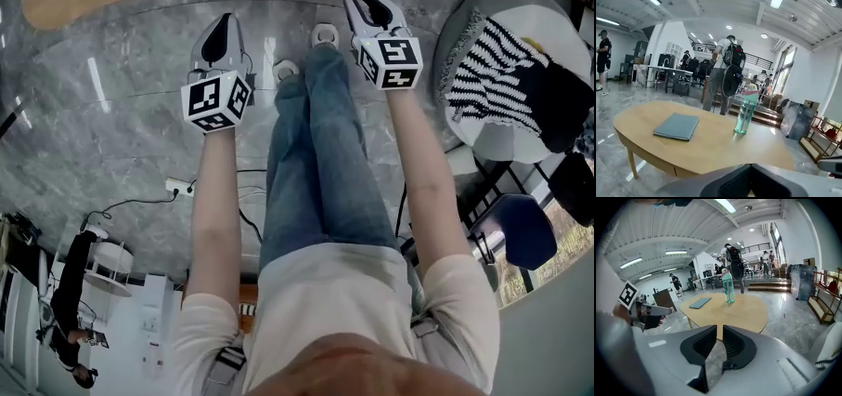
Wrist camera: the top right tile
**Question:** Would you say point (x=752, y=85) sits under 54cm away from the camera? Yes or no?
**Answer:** Yes.

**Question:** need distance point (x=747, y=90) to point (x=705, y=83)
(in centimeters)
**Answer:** Approx. 221.4cm.

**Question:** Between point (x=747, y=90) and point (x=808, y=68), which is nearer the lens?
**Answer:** Point (x=747, y=90).

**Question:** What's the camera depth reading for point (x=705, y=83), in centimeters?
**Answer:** Approx. 254.5cm.

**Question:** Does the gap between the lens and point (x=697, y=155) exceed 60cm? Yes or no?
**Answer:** No.

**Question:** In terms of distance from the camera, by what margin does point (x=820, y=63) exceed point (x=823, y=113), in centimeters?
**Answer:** Approx. 31.6cm.

